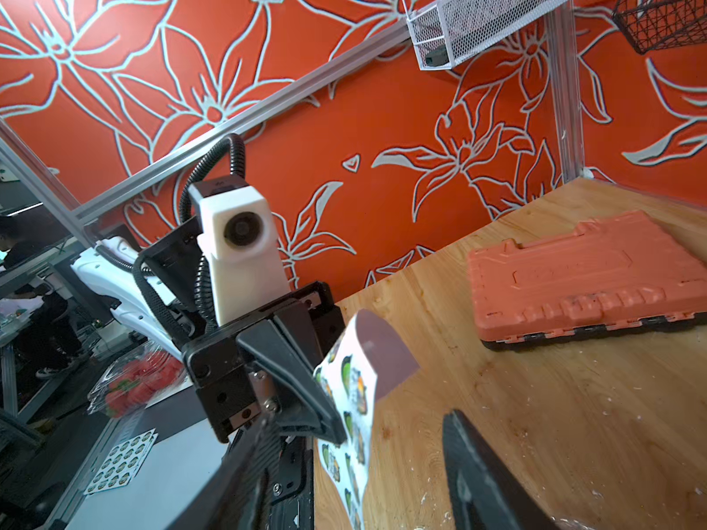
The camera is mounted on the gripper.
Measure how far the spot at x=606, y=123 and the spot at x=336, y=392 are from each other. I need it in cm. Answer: 78.3 centimetres
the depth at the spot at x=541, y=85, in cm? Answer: 64.1 centimetres
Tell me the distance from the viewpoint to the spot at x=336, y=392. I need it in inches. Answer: 5.2 inches
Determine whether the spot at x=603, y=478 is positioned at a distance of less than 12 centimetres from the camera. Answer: No
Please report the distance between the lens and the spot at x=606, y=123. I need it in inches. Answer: 23.5 inches
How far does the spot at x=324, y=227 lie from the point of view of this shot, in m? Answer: 0.716 metres
